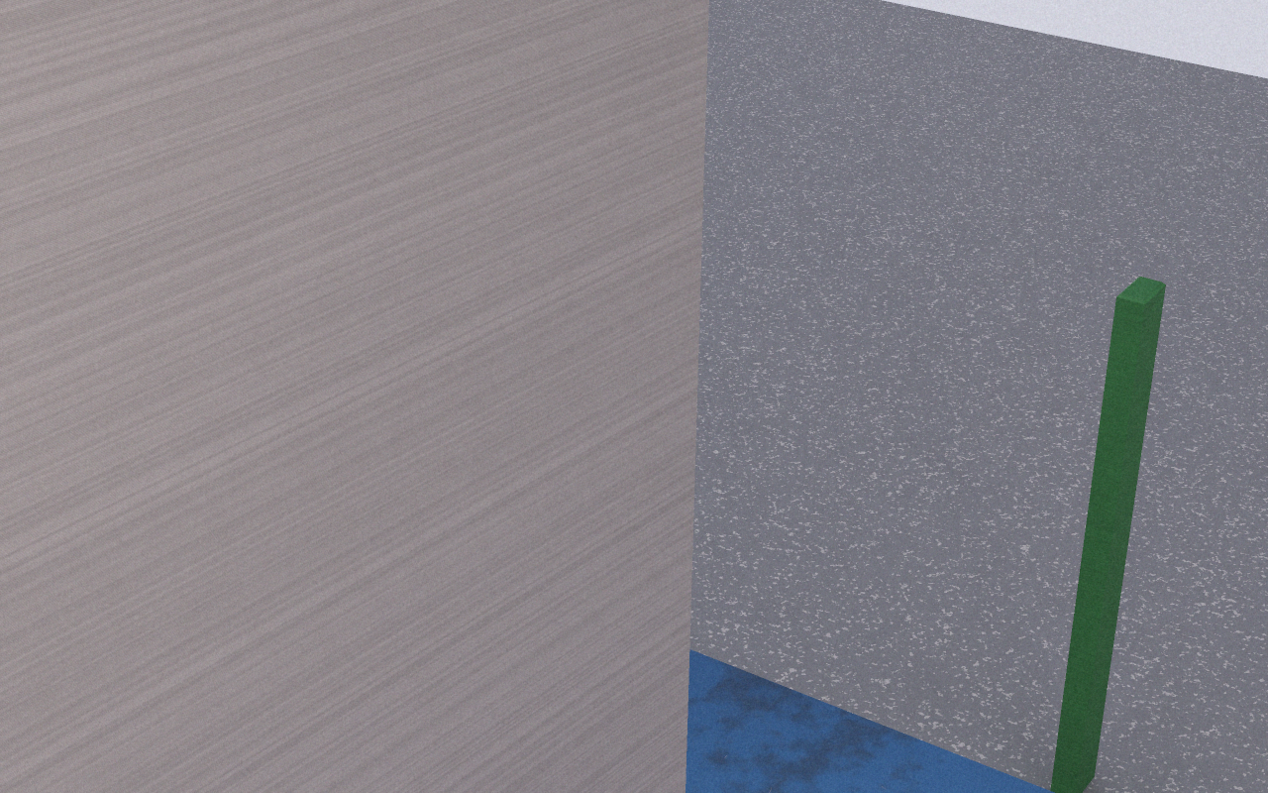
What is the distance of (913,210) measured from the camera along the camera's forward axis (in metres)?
4.110

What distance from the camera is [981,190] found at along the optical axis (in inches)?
165.50

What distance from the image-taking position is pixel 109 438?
0.389 metres

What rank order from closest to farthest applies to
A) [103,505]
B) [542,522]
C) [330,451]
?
1. [103,505]
2. [330,451]
3. [542,522]

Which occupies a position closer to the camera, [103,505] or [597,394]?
[103,505]

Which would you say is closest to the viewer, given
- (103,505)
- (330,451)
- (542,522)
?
(103,505)

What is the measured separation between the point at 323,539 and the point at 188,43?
0.118 metres

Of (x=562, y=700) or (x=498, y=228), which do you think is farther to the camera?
(x=562, y=700)

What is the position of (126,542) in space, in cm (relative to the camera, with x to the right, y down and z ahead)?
(-9.7, 2.8, 40.0)

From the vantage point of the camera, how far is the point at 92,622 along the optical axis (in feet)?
1.313

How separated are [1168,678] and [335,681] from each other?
95.42 inches

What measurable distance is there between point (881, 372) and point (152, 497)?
3.140 m

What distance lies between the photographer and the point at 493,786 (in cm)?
52.5

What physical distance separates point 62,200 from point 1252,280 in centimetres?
369.7

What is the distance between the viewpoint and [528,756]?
53.3 centimetres

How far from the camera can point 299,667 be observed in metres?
0.452

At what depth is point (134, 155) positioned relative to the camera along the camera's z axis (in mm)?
372

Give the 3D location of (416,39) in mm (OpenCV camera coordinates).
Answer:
(-44, -72, 419)

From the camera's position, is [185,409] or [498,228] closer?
[185,409]

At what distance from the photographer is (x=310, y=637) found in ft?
1.482

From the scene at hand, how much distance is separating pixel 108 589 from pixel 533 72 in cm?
14.2

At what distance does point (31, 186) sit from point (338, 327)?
85 millimetres

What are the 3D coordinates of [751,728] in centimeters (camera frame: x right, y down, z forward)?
(6.5, 18.3, 115.7)
